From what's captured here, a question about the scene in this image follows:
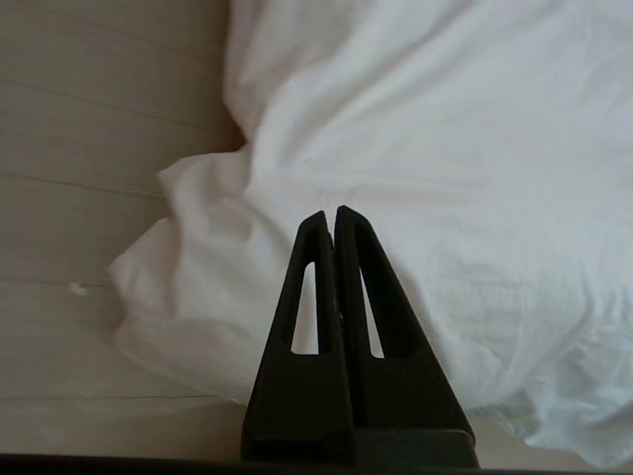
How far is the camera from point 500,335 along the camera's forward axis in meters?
0.499

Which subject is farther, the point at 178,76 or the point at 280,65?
the point at 178,76

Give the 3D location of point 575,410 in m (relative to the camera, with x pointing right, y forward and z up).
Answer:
(0.441, 0.744, -0.294)

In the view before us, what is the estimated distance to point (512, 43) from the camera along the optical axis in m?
0.530

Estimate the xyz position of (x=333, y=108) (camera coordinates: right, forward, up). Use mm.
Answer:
(14, 388, 116)

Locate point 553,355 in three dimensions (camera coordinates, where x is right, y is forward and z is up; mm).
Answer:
(311, 575, -156)

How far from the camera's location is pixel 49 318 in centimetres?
71.6

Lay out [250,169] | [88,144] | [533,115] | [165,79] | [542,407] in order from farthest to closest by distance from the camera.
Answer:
[165,79] > [88,144] > [542,407] > [533,115] > [250,169]

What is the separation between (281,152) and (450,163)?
0.166 metres

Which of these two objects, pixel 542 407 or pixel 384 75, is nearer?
pixel 384 75

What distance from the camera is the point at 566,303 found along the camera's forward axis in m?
0.501

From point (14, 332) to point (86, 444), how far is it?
8.72 inches

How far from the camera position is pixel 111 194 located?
2.746 ft

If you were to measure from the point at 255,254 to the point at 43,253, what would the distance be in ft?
1.923

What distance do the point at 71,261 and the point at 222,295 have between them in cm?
53.1

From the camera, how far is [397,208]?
381 millimetres

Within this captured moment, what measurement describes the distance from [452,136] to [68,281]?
0.691 m

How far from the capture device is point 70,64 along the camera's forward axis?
2.876 ft

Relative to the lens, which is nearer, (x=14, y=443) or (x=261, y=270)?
(x=261, y=270)

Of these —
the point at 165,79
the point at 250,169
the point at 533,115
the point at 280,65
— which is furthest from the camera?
the point at 165,79

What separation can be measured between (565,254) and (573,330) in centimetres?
12.2

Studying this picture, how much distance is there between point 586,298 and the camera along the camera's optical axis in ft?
1.672

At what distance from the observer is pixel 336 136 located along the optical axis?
1.247 feet
